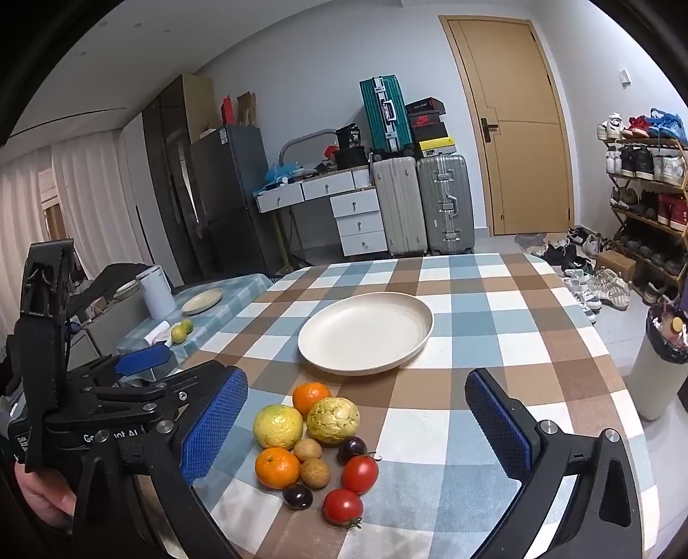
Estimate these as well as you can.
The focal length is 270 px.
From where this photo was taken, how far away is the spot at pixel 379,476?
a) 0.312 m
b) 0.193 m
c) 0.505 m
Answer:
b
is the camera less than 0.44 m away from the spot at pixel 139,336
a) Yes
b) No
Answer:
b
What depth does the camera see the spot at pixel 269,144 at?
a) 1.369 m
b) 2.204 m
Answer:
b
Determine whether the spot at pixel 432,224 is positioned farther from the camera than the spot at pixel 303,413.
a) Yes
b) No
Answer:
a
